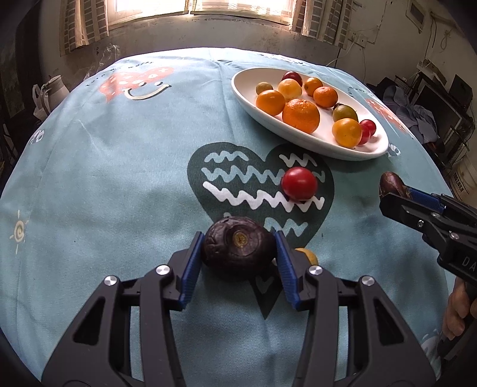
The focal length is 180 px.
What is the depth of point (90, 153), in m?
0.150
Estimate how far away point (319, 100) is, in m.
0.265
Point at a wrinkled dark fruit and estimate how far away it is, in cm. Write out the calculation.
Location: (239, 249)
Opposite edges: (211, 225), (262, 270)
Apparent size = √((262 − 211)² + (270 − 225)²) = 68 px
Actual size ≈ 4.2 cm
Depth = focal length × actual size / apparent size = 180 × 4.2 / 68 = 11.1 cm
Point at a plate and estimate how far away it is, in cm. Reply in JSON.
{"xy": [322, 141], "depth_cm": 15.6}
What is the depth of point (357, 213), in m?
0.155
